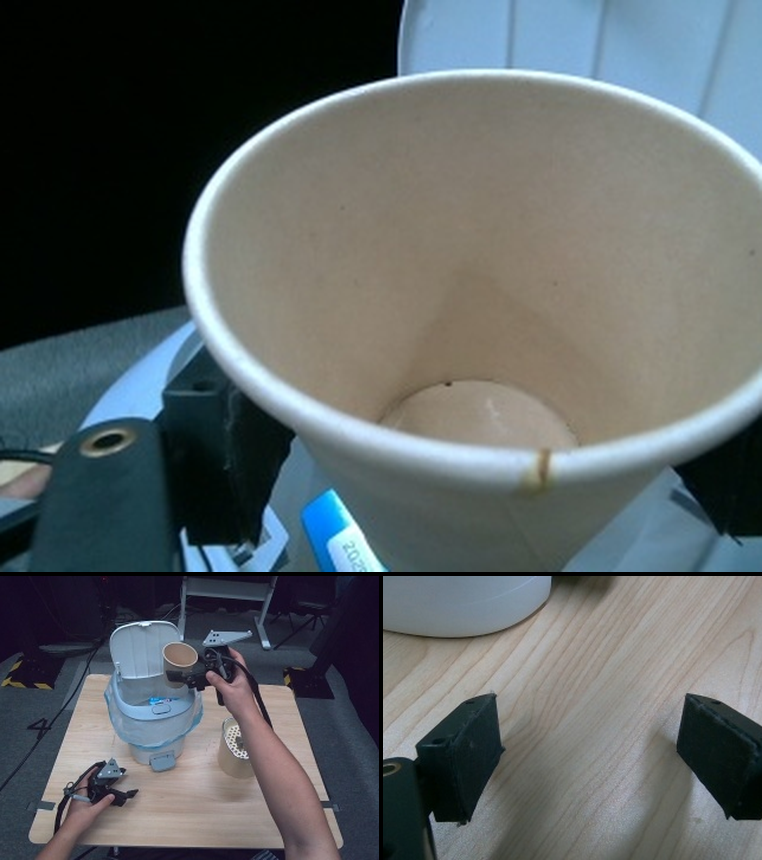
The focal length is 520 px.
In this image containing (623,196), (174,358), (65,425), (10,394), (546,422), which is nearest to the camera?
(623,196)

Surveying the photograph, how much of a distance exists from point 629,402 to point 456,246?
50mm

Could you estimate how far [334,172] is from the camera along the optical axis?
0.09 meters

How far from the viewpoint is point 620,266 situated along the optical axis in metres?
0.09

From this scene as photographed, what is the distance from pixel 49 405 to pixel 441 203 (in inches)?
63.77

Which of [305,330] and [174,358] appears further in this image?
[174,358]

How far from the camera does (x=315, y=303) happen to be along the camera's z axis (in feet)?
0.32

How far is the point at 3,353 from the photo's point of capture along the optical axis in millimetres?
1600

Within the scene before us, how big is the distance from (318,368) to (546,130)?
62 millimetres

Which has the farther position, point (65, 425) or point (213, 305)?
point (65, 425)

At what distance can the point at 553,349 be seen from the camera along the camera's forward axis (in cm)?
12.8

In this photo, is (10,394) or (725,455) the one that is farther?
(10,394)

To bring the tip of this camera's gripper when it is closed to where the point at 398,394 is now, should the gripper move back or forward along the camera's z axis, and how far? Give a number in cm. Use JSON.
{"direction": "forward", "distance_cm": 3.5}

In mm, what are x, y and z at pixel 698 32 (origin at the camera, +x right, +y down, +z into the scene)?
(78, -62, 120)

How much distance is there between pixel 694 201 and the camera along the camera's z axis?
77 mm

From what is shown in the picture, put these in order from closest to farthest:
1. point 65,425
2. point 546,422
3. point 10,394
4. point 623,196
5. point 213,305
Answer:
1. point 213,305
2. point 623,196
3. point 546,422
4. point 65,425
5. point 10,394

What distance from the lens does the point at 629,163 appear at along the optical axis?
0.279ft

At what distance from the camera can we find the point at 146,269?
59.43 inches

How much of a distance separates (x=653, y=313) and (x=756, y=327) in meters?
0.03

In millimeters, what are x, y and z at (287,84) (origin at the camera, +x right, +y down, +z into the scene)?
(-233, -505, 1317)

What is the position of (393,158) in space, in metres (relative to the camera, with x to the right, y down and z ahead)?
(0.003, -0.024, 0.097)

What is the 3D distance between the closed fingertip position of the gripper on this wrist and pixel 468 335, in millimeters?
33

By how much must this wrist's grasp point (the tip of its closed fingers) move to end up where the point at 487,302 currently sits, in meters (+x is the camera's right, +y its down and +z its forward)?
(0.010, -0.002, 0.021)

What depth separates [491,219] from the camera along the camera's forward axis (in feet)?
0.37

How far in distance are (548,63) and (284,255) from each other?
0.389 feet

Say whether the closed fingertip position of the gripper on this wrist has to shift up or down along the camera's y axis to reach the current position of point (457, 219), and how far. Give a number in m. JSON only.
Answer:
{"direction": "up", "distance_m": 0.021}

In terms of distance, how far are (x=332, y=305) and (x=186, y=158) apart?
137.9 cm
